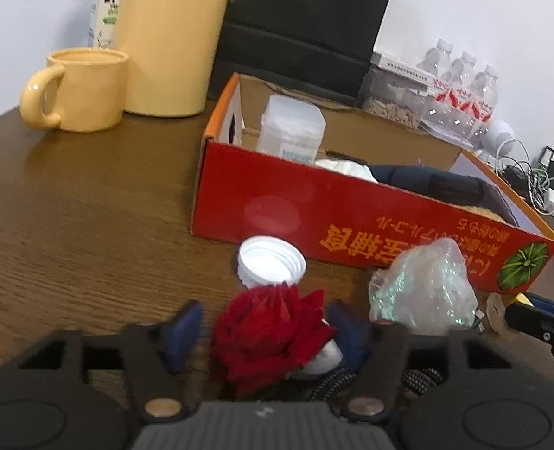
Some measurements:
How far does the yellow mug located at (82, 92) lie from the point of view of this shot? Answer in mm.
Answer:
roughly 288 millimeters
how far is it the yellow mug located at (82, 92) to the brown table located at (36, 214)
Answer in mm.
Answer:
roughly 156 millimeters
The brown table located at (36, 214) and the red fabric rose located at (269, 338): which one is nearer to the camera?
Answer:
the red fabric rose
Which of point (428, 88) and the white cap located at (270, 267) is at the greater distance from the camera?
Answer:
point (428, 88)
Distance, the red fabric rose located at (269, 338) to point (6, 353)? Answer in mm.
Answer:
roughly 125 millimeters
